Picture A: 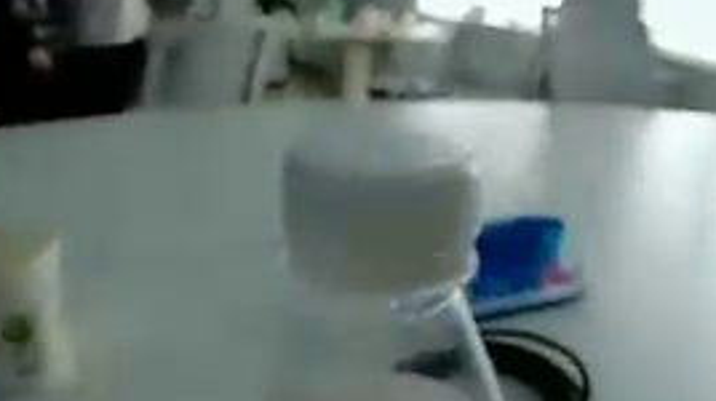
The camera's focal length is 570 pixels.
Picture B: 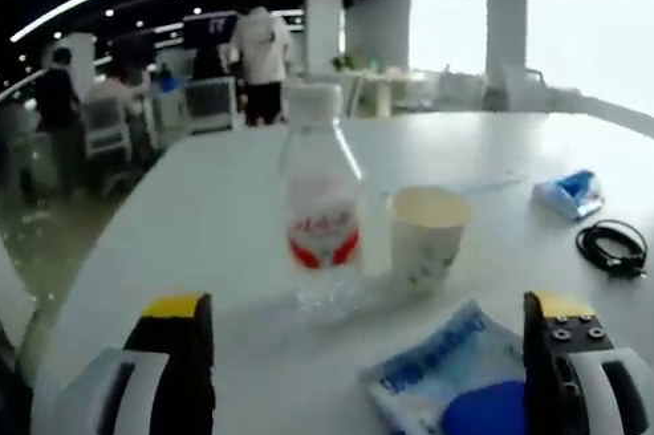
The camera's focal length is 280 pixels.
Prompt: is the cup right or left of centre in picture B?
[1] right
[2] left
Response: 1

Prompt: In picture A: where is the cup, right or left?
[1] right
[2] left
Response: 2

